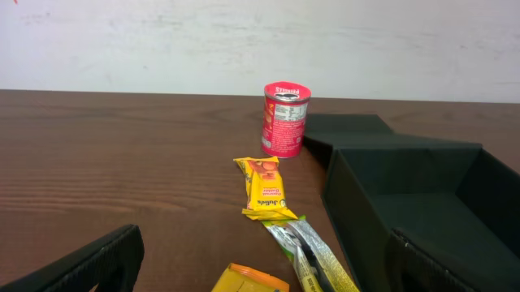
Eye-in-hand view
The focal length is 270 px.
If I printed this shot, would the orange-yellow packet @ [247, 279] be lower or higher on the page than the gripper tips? lower
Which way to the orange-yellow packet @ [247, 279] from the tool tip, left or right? left
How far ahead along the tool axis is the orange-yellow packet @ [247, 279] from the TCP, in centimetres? 8.3
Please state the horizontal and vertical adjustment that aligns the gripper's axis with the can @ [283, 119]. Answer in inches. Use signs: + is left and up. (-1.2, -2.5)
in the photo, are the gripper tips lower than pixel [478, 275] no
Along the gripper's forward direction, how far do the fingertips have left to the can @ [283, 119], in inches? 11.5
